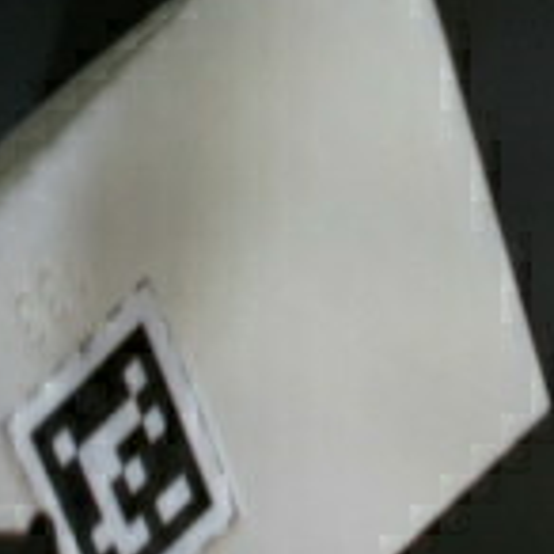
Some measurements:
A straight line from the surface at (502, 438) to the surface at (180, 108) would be 5.7cm long.
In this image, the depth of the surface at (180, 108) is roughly 8.5cm.
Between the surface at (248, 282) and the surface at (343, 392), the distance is 1.8cm.
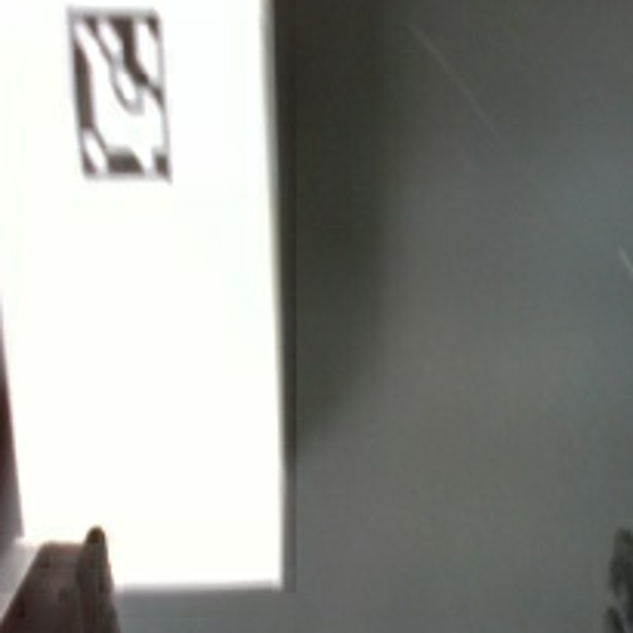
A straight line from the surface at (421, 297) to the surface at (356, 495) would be 4.0cm long.
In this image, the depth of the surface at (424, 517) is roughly 15.4cm.
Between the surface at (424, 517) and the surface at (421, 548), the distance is 0.6cm.
